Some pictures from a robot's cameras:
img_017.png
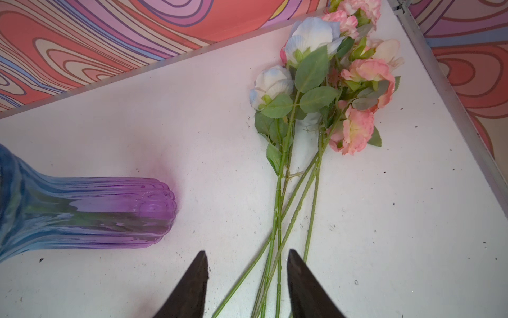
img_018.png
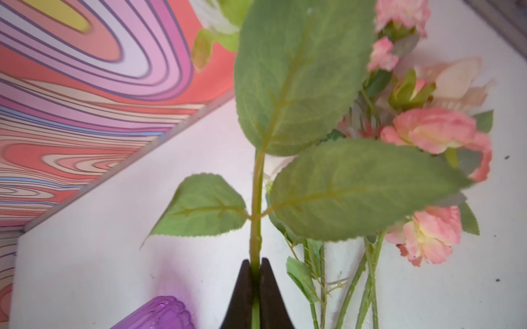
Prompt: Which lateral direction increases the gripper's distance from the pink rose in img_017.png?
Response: Left

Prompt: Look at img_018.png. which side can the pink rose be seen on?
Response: Right

